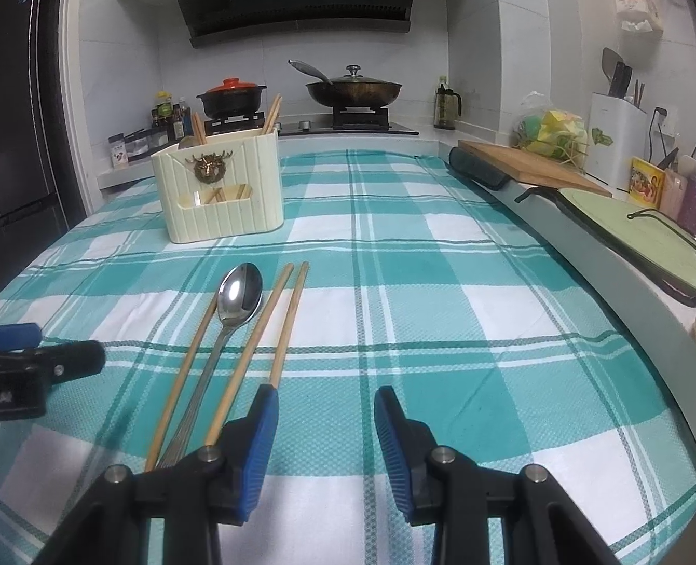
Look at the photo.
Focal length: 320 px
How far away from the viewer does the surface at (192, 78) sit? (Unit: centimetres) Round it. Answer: 106
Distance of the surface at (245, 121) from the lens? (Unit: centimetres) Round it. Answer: 96
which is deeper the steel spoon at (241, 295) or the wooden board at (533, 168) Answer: wooden board
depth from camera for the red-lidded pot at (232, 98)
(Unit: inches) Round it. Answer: 34
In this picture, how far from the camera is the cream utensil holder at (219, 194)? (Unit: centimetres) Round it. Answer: 35
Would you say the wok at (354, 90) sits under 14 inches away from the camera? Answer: No
